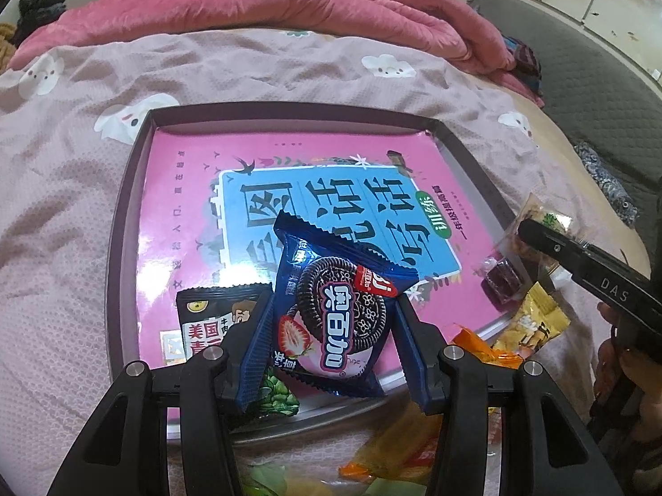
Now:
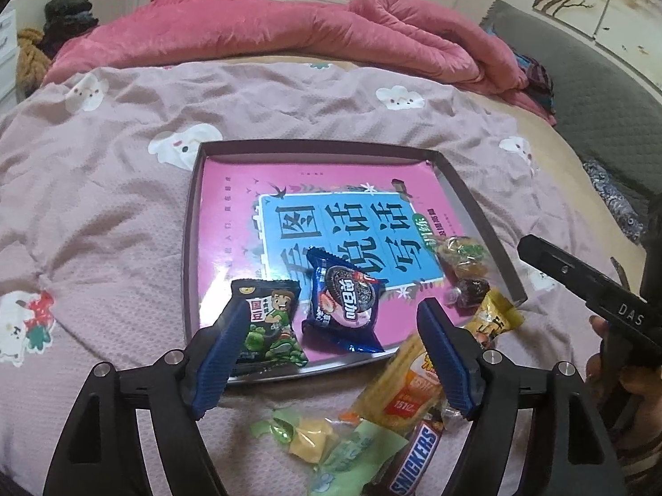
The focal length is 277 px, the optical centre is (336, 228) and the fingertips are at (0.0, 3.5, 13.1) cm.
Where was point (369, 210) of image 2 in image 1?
[363, 187]
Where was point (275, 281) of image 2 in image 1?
[237, 287]
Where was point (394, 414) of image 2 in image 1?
[417, 466]
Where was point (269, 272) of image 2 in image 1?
[230, 274]
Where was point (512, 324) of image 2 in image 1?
[557, 330]
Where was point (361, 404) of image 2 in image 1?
[371, 452]
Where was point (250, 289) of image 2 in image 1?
[202, 304]
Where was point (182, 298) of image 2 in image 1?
[107, 317]
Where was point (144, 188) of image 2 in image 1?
[80, 171]
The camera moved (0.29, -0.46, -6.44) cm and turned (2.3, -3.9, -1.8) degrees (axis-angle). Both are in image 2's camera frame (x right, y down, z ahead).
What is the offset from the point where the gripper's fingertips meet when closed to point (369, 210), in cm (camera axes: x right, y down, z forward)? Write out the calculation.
Same point in image 1: (363, 187)
Lens distortion: small
Without the rotation = (363, 187) rotated by (-2.3, 3.9, 1.8) degrees = (383, 199)
Disparity in x = 383 - 369 = 14 px
Pixels from centre = 383 - 336 = 47 px
Depth = (focal length · move right - pixels from centre · move ahead) / disparity = (277 · 0.29 - 47 · (-6.44)) / 14 = (80.33 - (-302.68)) / 14 = 383.01 / 14 = 27.4 cm
Right of the camera = (x - centre x) · depth / focal length = (369 - 336) · 27.4 / 277 = 3.3 cm
Down from the camera = (y - centre y) · depth / focal length = (210 - 228) · 27.4 / 277 = -1.8 cm
From the fingertips = (right, down, depth) - fingertips = (3.3, -1.8, 27.4) - (0.0, 3.5, 13.1) = (3.3, -5.3, 14.3) cm
Between the fingers? no
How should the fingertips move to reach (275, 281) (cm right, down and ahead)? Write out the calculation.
Same point in image 1: (237, 287)
Lens distortion: too large to triangulate
Estimated depth ≈ 19.7 cm
Right of the camera ≈ -4.5 cm
Down from the camera ≈ 3.9 cm
From the fingertips = (right, down, depth) - fingertips = (-4.5, 3.9, 19.7) - (0.0, 3.5, 13.1) = (-4.5, 0.4, 6.6) cm
Between the fingers? no
